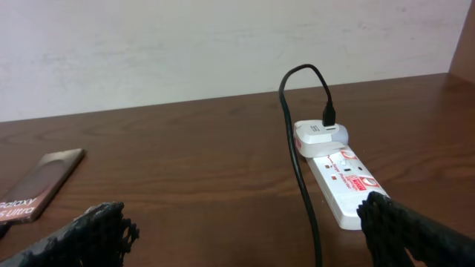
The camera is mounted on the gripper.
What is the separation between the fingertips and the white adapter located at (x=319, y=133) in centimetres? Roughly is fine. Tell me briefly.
About 27 cm straight-line.

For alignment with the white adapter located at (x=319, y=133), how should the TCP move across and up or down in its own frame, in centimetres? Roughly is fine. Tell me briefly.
You'd move 11 cm right and 7 cm down.

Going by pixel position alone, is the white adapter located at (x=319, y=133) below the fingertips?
No.

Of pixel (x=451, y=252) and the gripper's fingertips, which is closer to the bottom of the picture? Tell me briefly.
Pixel (x=451, y=252) is closer to the bottom edge than the gripper's fingertips.

